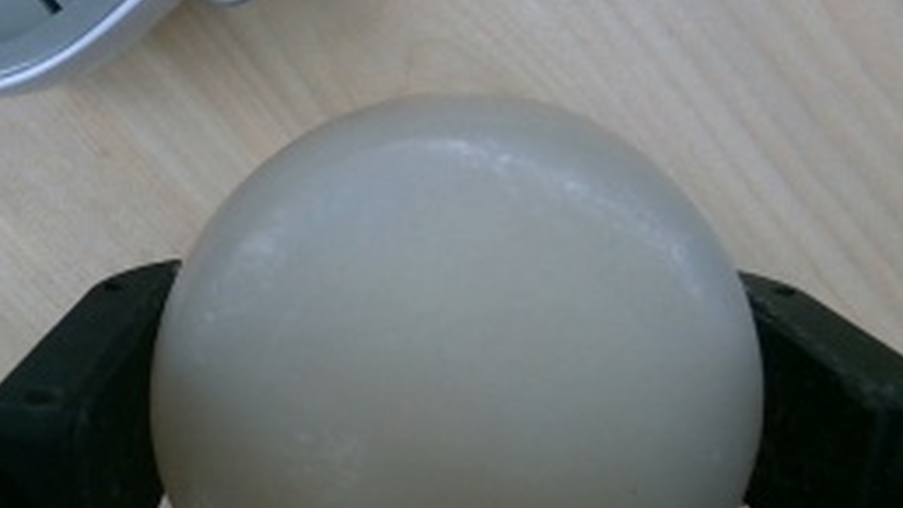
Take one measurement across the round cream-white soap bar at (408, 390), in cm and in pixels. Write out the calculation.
Physical span ≈ 6.3 cm
Endpoints: (155, 390), (761, 390)
Span in the image = 761 - 155 = 606 px
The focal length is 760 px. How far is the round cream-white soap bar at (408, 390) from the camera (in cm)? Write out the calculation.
Depth = focal length * physical span / span in the image = 760 * 6.3 / 606 = 7.9 cm
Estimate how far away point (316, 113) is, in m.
0.191
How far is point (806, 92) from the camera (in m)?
0.195
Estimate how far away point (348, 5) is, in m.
0.186
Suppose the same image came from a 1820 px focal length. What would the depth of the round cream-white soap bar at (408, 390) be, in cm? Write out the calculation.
Depth = focal length * physical span / span in the image = 1820 * 6.3 / 606 = 18.9 cm
